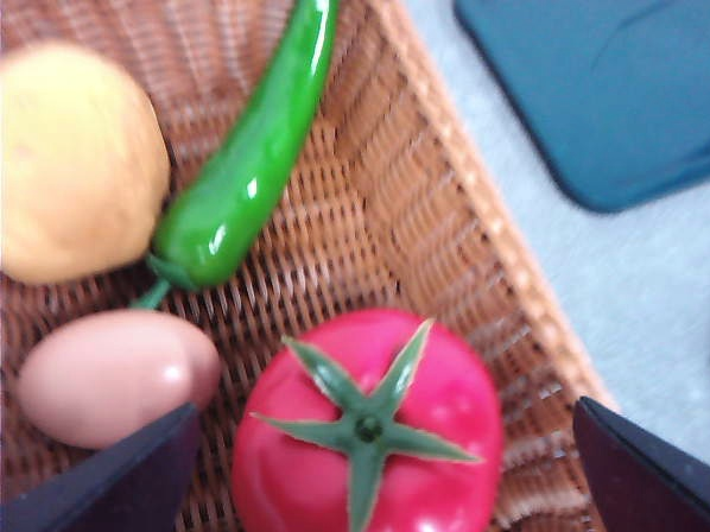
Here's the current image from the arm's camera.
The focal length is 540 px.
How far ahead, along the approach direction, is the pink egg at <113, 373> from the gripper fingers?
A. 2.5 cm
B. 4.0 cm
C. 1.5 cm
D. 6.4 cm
B
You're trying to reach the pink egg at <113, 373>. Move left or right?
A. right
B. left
B
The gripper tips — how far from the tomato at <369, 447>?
1.7 cm
